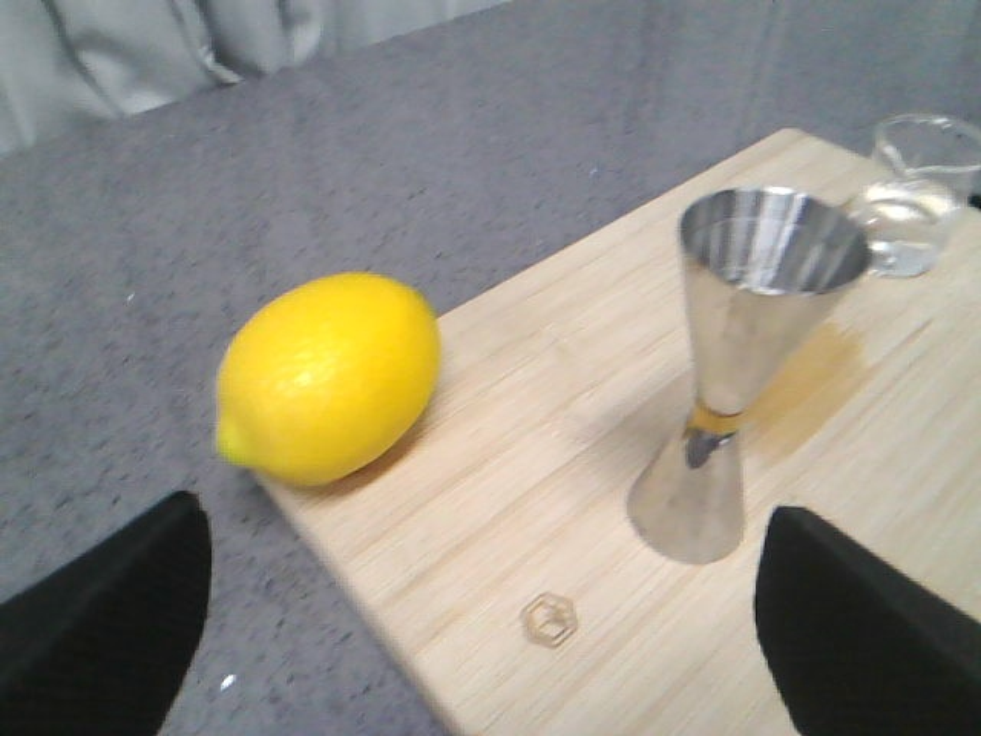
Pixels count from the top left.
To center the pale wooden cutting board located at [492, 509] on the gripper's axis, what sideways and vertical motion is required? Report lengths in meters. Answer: Right: 0.003 metres and down: 0.080 metres
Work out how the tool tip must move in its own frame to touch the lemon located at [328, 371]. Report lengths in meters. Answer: Left: 0.050 metres, down: 0.024 metres and forward: 0.128 metres
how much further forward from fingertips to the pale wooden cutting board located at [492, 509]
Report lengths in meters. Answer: ~0.132 metres
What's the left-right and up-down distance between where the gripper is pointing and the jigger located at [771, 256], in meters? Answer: Right: 0.080 metres and up: 0.018 metres
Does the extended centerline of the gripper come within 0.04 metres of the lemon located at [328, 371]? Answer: No
